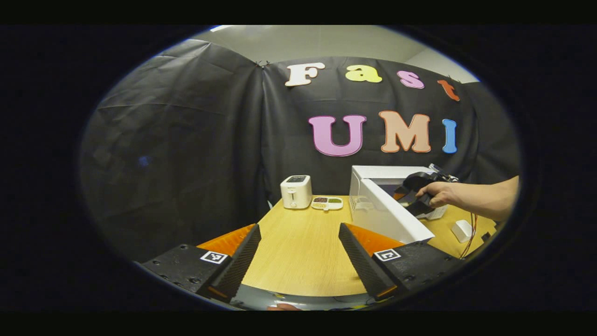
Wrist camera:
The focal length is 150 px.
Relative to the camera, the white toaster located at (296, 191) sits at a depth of 25.3 inches.
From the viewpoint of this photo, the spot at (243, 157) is 31.9 inches away.
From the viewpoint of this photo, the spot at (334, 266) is 12.2 inches away.
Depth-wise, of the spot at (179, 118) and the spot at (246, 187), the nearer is the spot at (179, 118).
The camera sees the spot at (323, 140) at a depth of 31.5 inches.
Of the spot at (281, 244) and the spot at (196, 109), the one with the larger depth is the spot at (196, 109).
